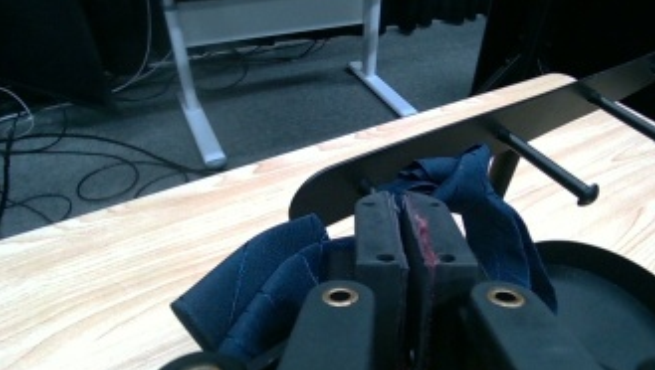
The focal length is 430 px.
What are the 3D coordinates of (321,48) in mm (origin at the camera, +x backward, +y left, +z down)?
(-2094, 24, -647)

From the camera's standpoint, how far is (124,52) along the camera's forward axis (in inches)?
70.17

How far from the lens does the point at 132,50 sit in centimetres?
179.3

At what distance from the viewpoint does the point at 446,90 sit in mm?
1876

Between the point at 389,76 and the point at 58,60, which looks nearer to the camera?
the point at 58,60

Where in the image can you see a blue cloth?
(271, 285)

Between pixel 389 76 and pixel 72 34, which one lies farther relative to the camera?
pixel 389 76

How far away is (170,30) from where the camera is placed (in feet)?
4.78

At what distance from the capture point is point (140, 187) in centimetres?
136.4

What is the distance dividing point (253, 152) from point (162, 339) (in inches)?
48.02

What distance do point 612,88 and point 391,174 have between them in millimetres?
145

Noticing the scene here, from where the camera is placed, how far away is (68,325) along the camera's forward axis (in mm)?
308

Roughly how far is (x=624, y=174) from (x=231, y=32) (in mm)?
1421

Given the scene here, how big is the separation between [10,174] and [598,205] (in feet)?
5.25

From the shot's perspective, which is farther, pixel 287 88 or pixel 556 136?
pixel 287 88

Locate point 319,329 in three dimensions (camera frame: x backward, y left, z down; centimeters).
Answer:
(-6.2, 0.1, 2.1)

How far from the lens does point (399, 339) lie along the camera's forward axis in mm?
79

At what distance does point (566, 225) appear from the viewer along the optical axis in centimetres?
38.0
